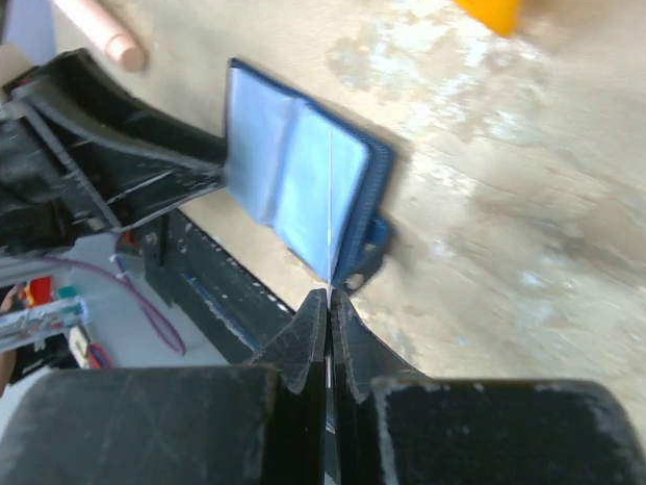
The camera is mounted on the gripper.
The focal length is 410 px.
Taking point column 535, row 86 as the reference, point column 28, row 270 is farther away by 533 millimetres.
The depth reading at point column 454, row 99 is 194 millimetres.
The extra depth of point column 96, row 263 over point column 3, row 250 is 258 millimetres.
